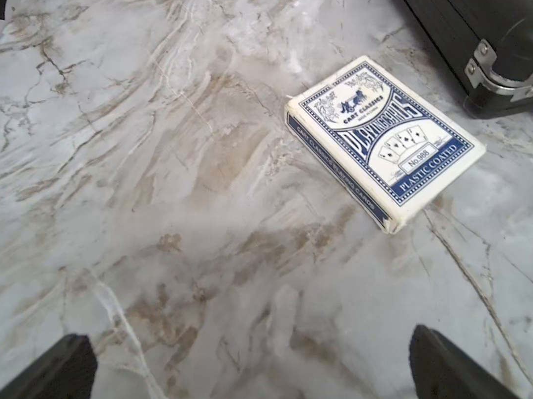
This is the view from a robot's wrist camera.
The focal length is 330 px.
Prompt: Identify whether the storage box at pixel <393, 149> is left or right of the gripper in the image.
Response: right

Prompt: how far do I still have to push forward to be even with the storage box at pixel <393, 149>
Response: 9.8 cm

